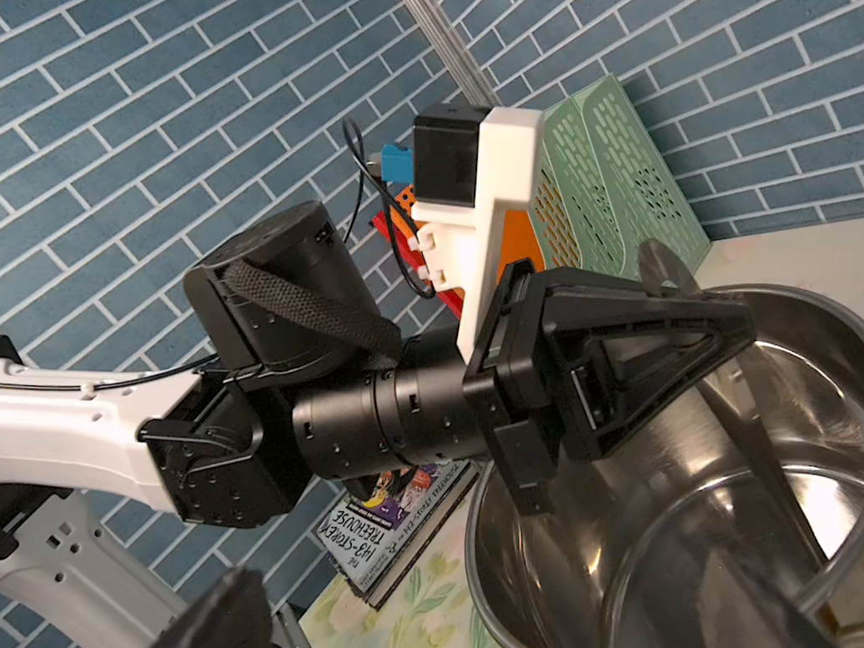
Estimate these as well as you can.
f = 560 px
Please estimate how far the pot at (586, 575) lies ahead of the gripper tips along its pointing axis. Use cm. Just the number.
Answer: 22.4
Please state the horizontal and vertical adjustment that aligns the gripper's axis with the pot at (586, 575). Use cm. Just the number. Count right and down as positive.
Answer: (+8.7, +30.4)
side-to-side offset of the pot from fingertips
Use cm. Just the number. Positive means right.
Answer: +8.7
